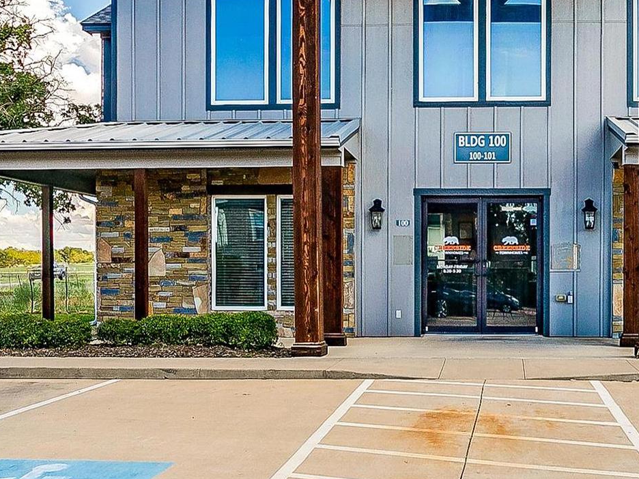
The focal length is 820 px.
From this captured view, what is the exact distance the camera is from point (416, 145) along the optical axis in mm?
13560

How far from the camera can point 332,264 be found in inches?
502

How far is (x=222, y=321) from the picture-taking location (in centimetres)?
1194

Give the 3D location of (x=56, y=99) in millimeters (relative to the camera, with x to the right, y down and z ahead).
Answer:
(-5483, -3063, 18963)

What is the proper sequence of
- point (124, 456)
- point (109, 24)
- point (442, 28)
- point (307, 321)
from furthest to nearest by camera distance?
point (109, 24) → point (442, 28) → point (307, 321) → point (124, 456)

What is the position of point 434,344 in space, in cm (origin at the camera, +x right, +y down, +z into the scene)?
(177, 160, 1259)

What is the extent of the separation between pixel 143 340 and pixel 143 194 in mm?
2306

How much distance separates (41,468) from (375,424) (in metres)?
2.79

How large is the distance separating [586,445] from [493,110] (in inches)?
294

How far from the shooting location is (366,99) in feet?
45.1

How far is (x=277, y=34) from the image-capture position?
14.5 metres

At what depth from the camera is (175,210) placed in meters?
15.0

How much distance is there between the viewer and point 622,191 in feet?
42.0

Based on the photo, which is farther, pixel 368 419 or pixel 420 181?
pixel 420 181

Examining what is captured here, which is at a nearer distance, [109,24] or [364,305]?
[364,305]

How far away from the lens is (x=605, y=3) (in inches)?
507

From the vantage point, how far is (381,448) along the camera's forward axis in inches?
280

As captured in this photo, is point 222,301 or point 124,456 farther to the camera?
point 222,301

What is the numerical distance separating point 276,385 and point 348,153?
4481 mm

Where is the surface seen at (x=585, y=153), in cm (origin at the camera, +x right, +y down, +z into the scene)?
(435, -140, 1295)

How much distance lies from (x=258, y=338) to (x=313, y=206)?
6.54ft

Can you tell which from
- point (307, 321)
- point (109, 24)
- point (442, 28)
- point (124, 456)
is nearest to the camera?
point (124, 456)

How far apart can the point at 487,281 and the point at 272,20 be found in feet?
19.2
